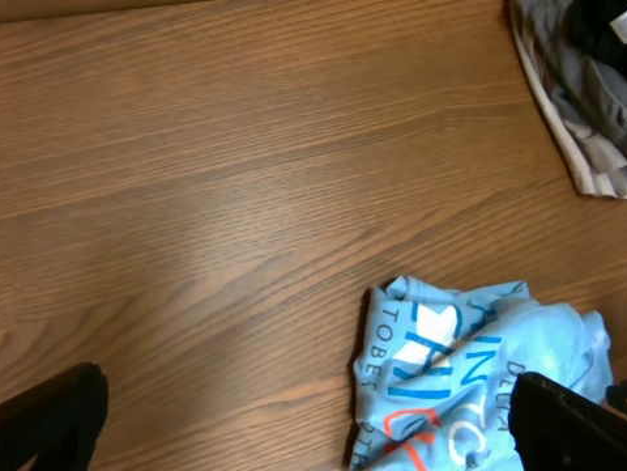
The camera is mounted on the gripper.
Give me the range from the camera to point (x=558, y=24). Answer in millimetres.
447 millimetres or so.
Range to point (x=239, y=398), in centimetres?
It's roughly 37 centimetres from the lens.
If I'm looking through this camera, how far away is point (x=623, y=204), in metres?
It's roughly 0.52 metres from the lens.
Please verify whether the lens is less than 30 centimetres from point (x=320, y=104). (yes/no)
no
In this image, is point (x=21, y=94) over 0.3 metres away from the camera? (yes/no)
yes
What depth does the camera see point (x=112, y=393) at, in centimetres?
About 35 centimetres.
